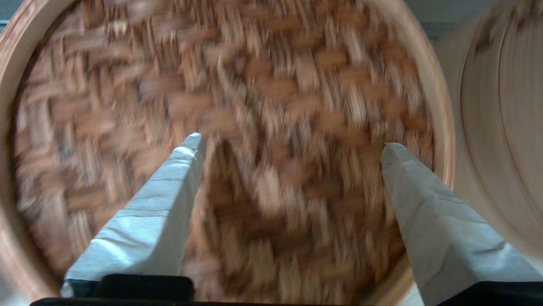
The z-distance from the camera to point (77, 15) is fifteen centimetres.
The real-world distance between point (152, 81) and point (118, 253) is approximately eleven centimetres.
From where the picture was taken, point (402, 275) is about sixteen centimetres away.
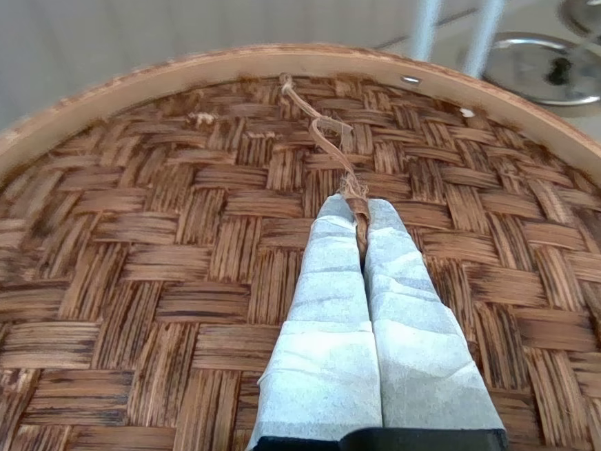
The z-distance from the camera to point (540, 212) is seventeen centimetres.
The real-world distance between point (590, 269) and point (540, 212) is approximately three centimetres.
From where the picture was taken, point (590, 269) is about fifteen centimetres away.
